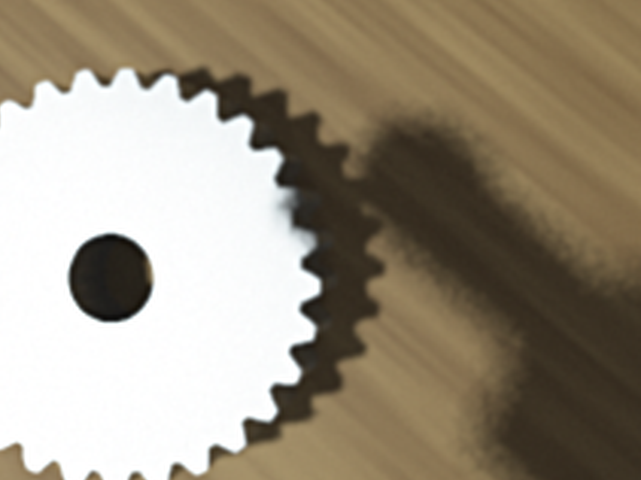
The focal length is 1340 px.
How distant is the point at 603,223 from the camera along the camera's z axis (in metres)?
0.198

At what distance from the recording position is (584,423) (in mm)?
199

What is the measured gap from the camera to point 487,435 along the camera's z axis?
20.1 cm

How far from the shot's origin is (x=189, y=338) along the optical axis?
0.186 m

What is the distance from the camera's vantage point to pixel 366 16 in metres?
0.202

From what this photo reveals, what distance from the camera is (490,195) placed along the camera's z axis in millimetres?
200

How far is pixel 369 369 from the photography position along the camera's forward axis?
203 mm

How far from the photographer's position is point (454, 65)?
0.657 ft

